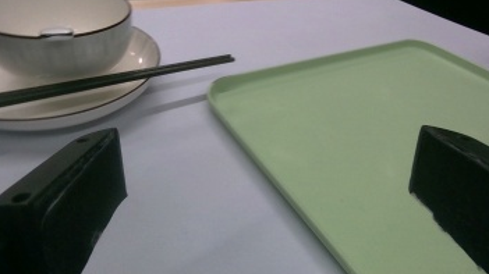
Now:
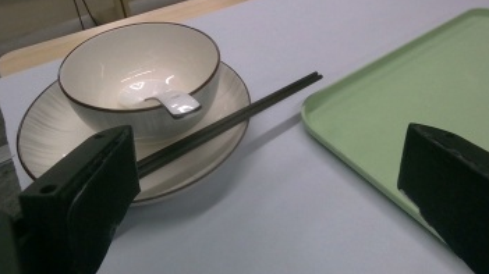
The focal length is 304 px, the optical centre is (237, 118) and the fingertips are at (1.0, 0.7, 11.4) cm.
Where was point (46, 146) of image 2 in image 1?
out of view
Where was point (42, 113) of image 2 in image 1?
out of view
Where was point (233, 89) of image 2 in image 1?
[145, 52]
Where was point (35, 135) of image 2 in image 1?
out of view
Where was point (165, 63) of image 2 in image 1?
[77, 17]
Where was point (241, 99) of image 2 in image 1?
[150, 64]
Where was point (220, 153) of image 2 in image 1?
[109, 99]
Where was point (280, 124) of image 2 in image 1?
[189, 98]
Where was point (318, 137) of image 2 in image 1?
[218, 113]
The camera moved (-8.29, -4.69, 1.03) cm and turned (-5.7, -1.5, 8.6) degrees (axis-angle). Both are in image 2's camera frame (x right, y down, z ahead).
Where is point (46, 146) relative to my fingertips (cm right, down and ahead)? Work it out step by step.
In image 1: out of view, so can't triangulate
Depth by eye ~ 23.5 cm
Right of the camera = (x - centre x) * depth / focal length = (46 - 237) * 23.5 / 304 = -14.8 cm
Down from the camera = (y - centre y) * depth / focal length = (146 - 118) * 23.5 / 304 = 2.2 cm
Offset = (right, down, depth) - fingertips = (-14.8, 2.2, 23.5) - (1.0, 0.7, 11.4) = (-15.8, 1.5, 12.1) cm
Would the fingertips close on that exact spot? no
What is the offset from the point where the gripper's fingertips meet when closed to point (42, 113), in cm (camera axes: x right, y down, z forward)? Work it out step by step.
In image 1: out of view, so can't triangulate
Depth by eye ~ 24.8 cm
Right of the camera ~ -16.1 cm
Down from the camera ~ -0.4 cm
Offset = (right, down, depth) - fingertips = (-16.1, -0.4, 24.8) - (1.0, 0.7, 11.4) = (-17.1, -1.1, 13.4) cm
Would the fingertips close on that exact spot? no
